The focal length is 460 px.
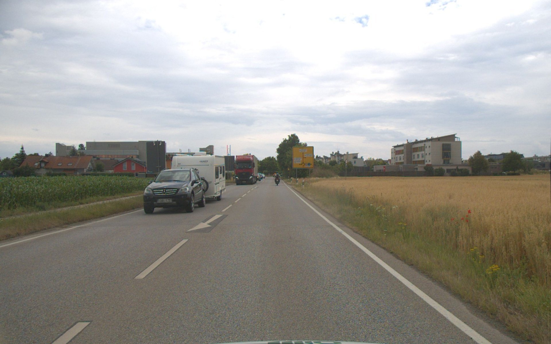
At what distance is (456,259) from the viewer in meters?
7.55

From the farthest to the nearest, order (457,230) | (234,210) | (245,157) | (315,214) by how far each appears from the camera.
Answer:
(245,157) > (234,210) > (315,214) > (457,230)

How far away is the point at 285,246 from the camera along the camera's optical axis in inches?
378

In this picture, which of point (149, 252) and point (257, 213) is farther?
point (257, 213)

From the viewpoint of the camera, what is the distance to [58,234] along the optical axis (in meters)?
12.0

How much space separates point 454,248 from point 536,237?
5.79ft

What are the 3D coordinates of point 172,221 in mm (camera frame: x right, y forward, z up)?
(-3432, 14747, -1597)

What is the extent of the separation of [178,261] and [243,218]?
7911mm

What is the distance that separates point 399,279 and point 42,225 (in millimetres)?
10482

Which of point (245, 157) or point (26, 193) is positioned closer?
point (26, 193)

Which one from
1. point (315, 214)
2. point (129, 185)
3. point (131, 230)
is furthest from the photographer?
point (129, 185)

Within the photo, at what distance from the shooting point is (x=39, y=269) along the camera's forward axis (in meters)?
7.42

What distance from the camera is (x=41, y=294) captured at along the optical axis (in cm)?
588

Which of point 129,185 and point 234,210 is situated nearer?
point 234,210

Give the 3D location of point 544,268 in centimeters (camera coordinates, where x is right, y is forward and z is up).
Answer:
(364, 637, -130)

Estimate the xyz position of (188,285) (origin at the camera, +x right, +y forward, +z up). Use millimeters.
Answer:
(-1240, 6259, -1495)

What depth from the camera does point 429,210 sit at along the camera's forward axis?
1151 cm

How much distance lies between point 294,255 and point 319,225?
16.8ft

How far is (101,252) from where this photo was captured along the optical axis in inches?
353

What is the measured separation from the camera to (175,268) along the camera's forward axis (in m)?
7.28

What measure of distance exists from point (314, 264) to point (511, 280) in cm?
293

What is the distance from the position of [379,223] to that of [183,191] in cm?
887

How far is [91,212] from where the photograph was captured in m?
16.7
